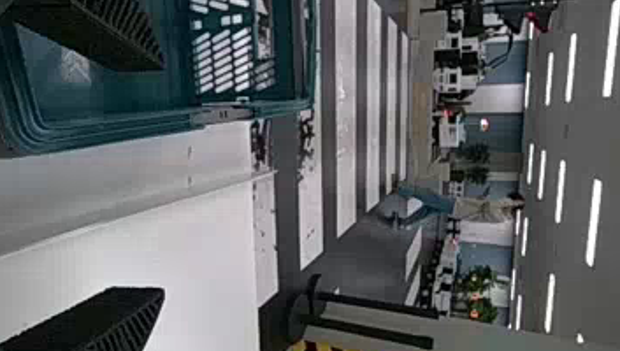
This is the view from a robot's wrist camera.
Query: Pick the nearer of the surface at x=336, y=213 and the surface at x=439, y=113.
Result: The surface at x=336, y=213
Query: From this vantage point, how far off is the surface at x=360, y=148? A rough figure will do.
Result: About 3.8 m
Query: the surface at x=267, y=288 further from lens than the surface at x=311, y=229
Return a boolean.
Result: False
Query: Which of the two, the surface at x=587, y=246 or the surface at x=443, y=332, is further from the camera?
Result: The surface at x=587, y=246
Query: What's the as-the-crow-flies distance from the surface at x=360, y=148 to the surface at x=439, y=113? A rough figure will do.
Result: About 5.6 m
